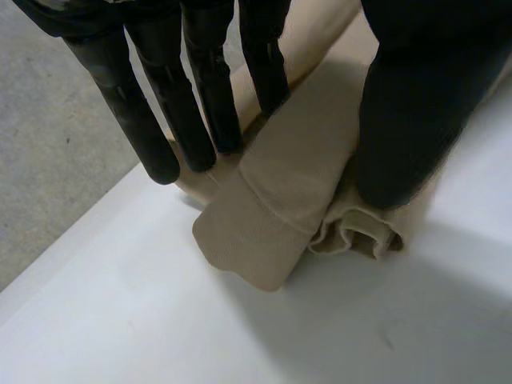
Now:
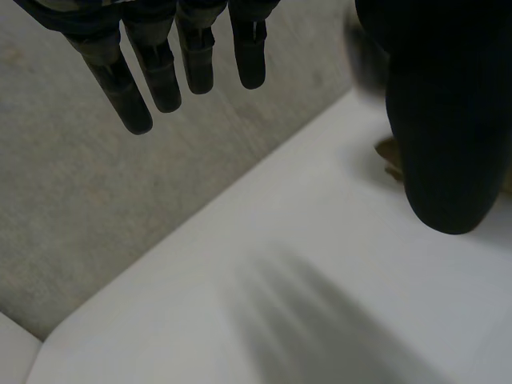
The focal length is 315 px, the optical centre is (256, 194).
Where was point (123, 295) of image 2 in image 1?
[38, 282]
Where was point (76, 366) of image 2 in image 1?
out of view
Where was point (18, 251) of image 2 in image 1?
out of view
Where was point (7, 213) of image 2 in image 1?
out of view
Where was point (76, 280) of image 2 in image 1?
out of view
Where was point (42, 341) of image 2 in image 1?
out of view
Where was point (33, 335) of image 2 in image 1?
out of view
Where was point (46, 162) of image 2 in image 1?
out of view
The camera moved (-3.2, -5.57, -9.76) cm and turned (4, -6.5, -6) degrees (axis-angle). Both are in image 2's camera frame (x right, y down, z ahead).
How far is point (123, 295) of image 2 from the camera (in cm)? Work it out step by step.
Same point in image 1: (38, 282)
Lens distortion: small
With the camera's turn undone = (38, 282) rotated by (-4, 6.5, 6) degrees = (75, 279)
Shift in x = 75 - 123 = -48 px
Pixels from centre = 75 - 256 = -181 px
Depth = (focal length · move right - pixels from centre · move ahead) / shift = (315 · (-3.2) - (-181) · (-9.76)) / (-48) = (-1008 - 1766.56) / (-48) = -2774.56 / (-48) = 57.8 cm
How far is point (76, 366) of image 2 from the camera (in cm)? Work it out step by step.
Same point in image 1: out of view, so can't triangulate
Estimated depth ≈ 47.9 cm
